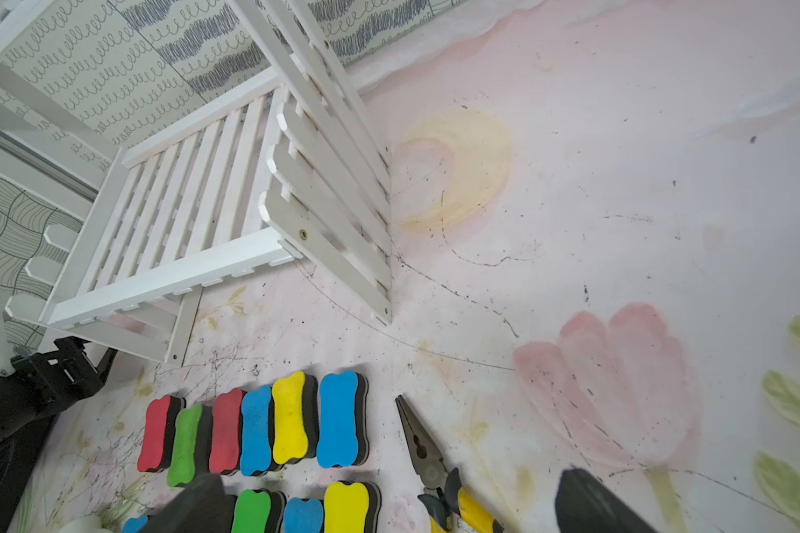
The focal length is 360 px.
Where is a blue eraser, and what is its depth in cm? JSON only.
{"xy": [343, 449], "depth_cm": 28.7}
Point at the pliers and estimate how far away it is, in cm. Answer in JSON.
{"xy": [447, 498], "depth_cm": 24.5}
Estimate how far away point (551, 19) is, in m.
0.407
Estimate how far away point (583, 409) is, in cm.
24.2
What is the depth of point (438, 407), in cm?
28.6
